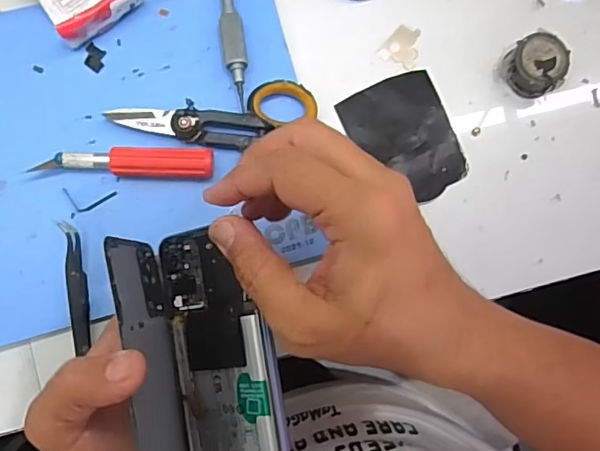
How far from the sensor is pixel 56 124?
359mm

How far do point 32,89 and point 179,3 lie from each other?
11.8cm

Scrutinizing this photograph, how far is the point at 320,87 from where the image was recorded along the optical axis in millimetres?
388

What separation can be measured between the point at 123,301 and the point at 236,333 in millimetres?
60

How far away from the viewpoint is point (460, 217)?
0.384 m

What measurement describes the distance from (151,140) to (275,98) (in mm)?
91

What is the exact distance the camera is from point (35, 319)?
1.131 ft

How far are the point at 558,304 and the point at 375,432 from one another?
550 millimetres

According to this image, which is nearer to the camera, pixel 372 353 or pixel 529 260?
pixel 372 353

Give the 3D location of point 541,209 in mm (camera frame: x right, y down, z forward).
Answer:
(178, -12, 388)

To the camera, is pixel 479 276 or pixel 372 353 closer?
pixel 372 353

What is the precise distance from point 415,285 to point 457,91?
0.715 feet

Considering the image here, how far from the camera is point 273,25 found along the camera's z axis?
38.5 cm

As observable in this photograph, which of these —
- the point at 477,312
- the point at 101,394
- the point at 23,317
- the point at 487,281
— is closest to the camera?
the point at 101,394

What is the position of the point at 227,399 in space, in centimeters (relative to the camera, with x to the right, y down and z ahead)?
(-4.0, 9.5, 27.9)

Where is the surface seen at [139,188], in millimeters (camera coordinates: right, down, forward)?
(-110, -25, 357)

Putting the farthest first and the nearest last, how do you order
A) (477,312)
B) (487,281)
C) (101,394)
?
(487,281) > (477,312) > (101,394)

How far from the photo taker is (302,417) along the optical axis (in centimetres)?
37.7

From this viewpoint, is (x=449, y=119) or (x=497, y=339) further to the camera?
(x=449, y=119)

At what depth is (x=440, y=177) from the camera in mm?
384

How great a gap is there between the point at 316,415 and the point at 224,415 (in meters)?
0.118

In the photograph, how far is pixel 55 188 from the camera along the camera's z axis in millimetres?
353

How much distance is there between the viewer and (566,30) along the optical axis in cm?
40.7
